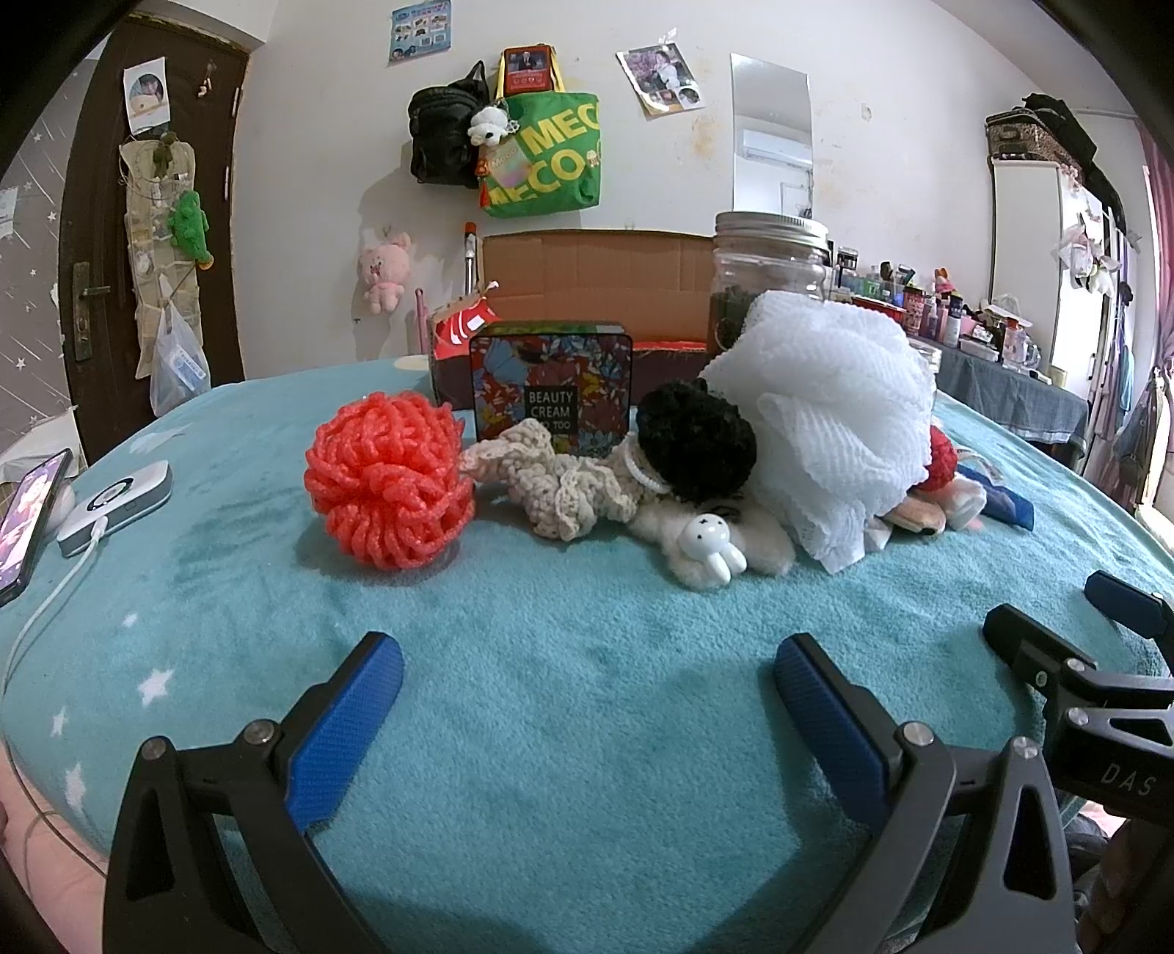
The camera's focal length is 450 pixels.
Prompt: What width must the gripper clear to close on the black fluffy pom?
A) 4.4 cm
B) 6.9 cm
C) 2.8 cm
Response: A

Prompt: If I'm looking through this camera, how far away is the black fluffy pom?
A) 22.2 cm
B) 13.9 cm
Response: B

